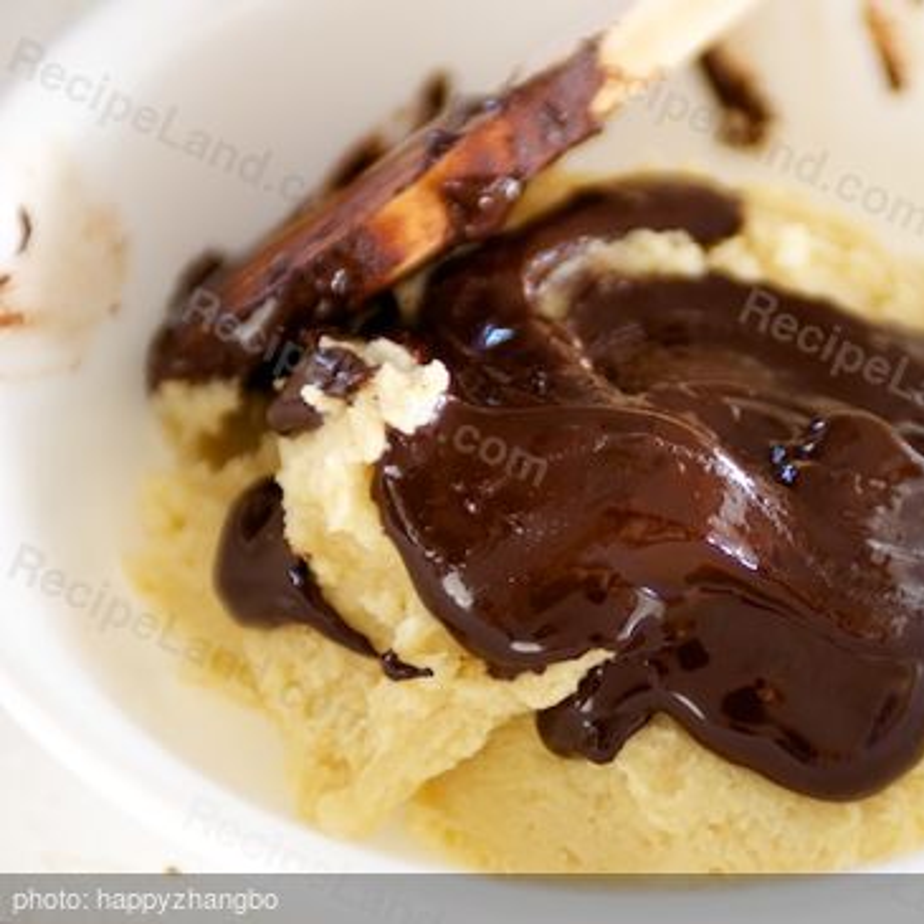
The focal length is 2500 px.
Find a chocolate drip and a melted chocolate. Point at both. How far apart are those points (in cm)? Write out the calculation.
Chocolate drip: pixel (282, 578), depth ≈ 37.2 cm
Melted chocolate: pixel (720, 507), depth ≈ 35.4 cm
Offset in the image plane ≈ 6.6 cm
Depth offset = 37.2 − 35.4 = 1.8 cm
Straight-line distance = √(offset in the image plane² + depth offset²) = √(6.6² + 1.8²) = 6.8 cm
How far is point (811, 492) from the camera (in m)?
0.370
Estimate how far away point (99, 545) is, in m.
0.379
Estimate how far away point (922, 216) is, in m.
0.428
